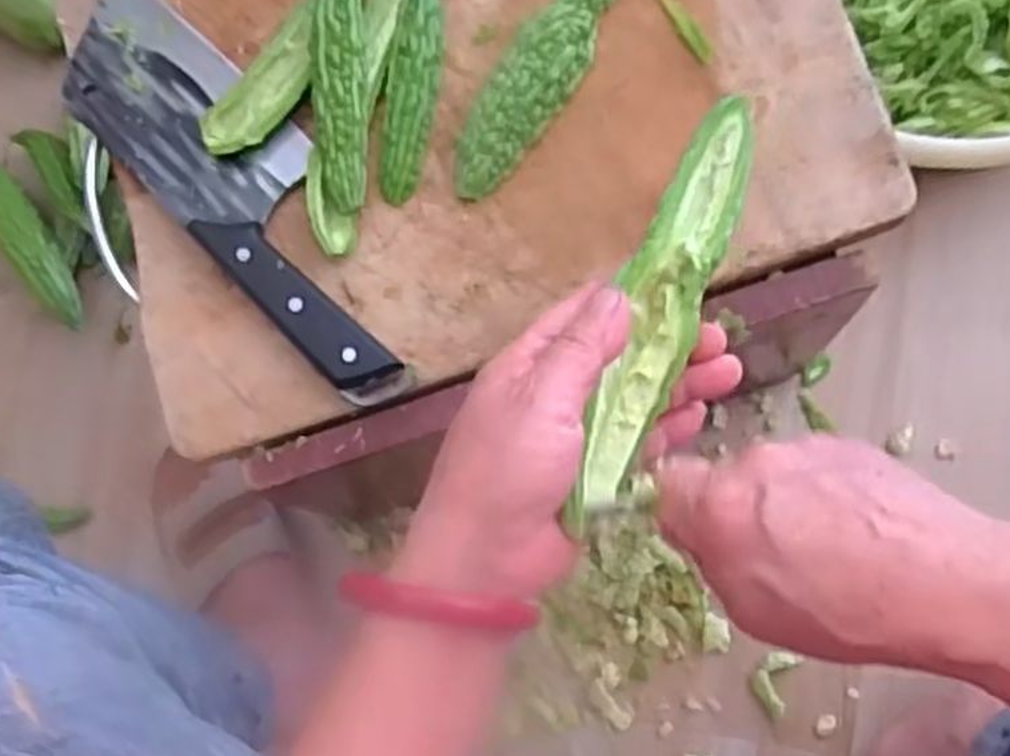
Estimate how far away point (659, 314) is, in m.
0.373
